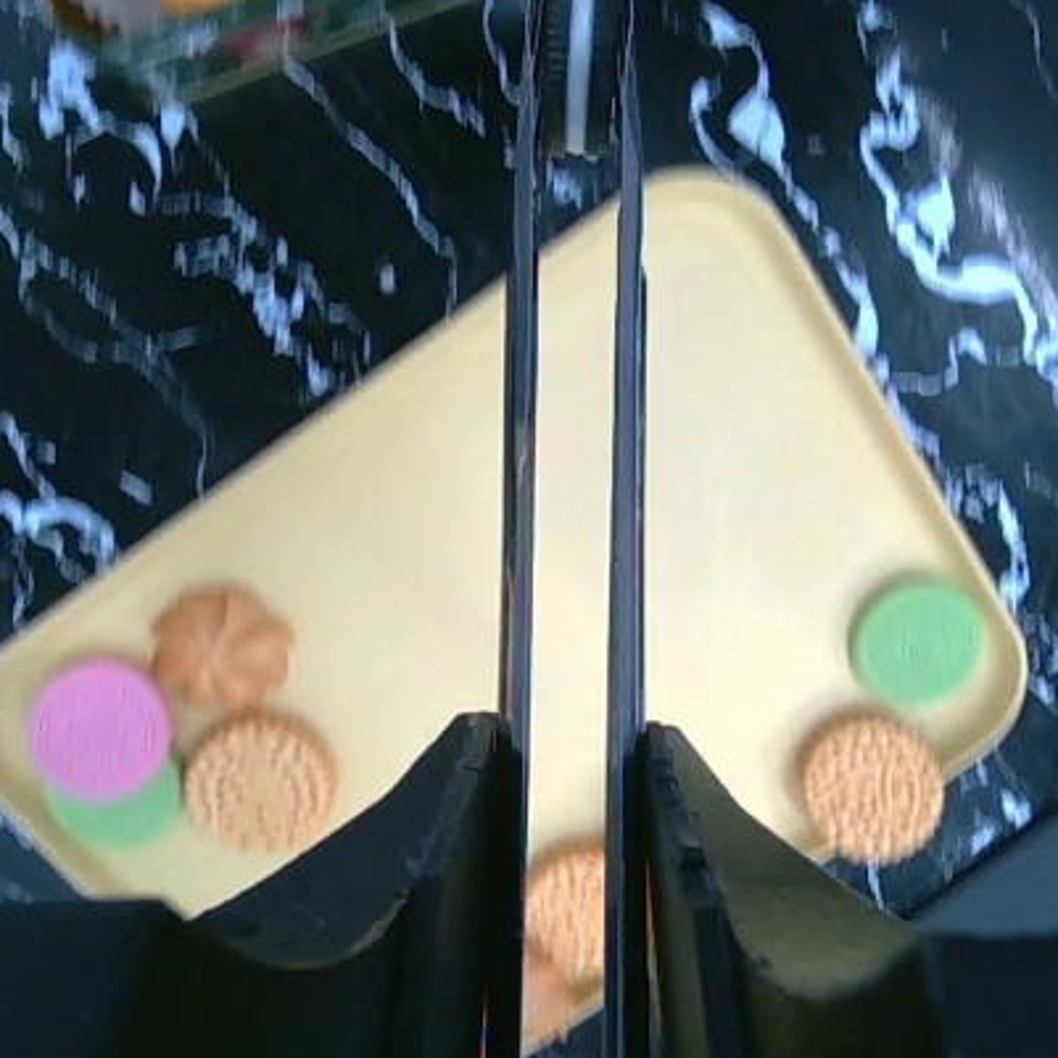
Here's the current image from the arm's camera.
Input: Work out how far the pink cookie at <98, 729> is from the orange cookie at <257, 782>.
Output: 5.1 cm.
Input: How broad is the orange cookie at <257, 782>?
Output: 4.7 cm.
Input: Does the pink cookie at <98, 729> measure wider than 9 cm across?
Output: No.
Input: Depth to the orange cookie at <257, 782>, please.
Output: 33.6 cm.
